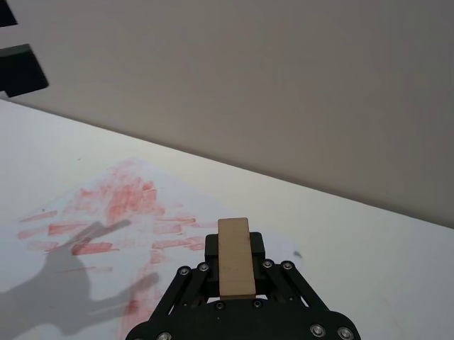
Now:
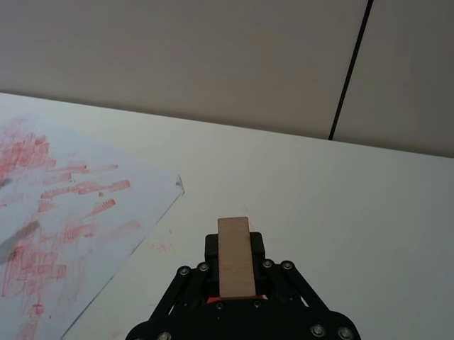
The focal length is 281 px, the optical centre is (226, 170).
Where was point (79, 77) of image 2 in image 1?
[188, 129]
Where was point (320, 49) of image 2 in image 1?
out of view
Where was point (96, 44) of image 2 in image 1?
[219, 102]
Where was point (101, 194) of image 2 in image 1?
hidden
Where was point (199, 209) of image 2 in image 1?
[326, 287]
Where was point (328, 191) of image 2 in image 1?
out of view
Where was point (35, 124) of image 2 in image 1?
[142, 168]
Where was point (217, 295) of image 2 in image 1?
moved
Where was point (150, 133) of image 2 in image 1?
[258, 192]
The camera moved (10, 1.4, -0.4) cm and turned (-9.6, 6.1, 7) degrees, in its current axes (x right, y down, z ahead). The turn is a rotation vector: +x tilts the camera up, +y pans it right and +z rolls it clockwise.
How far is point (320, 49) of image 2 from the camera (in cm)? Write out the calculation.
In image 1: out of view, so can't triangulate
Depth by eye ≈ 26.3 cm
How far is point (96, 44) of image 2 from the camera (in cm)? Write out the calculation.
In image 1: (219, 102)
Lens distortion: small
Without the rotation = (219, 102) rotated by (9.6, -6.1, -7) degrees = (176, 52)
Parallax in x = 176 − 96 = 80 px
Pixels from centre = 176 − 226 = -50 px
Depth = (focal length × move right − pixels from centre × move ahead) ÷ parallax = (281 × 10 − (-50) × (-0.4)) ÷ 80 = (2810 − 20) ÷ 80 = 2790 ÷ 80 = 34.9 cm
